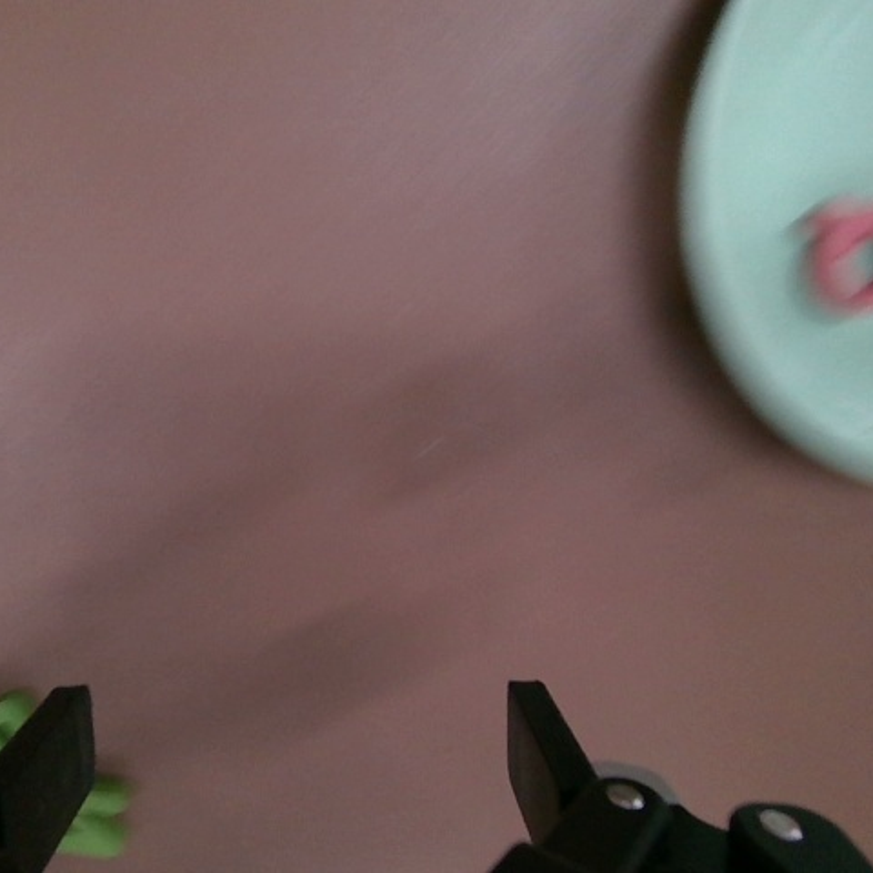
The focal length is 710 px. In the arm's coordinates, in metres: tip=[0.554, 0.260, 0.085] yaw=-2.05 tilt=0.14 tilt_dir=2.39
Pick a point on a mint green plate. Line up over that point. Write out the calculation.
Mint green plate: pixel (808, 104)
Going straight down, the gripper lands at: (321, 548)
Offset right in the image ≈ 0.148 m
Offset up in the image ≈ 0.141 m
Image right, in the arm's axes = (cos(yaw), sin(yaw)) = (cos(-2.05), sin(-2.05)) = (-0.461, -0.887)
Image up, in the arm's axes = (-sin(yaw), cos(yaw)) = (0.887, -0.461)
Move = offset right × image right + offset up × image up = 0.148 × (-0.461, -0.887) + 0.141 × (0.887, -0.461) = (0.057, -0.196) m
New position = tip + move = (0.554, 0.260) + (0.057, -0.196) = (0.611, 0.064) m
Distance to move = √(0.057² + (-0.196)²) = 0.204 m
Lined up already (within 0.02 m)? 0.204 ≥ 0.02, so no
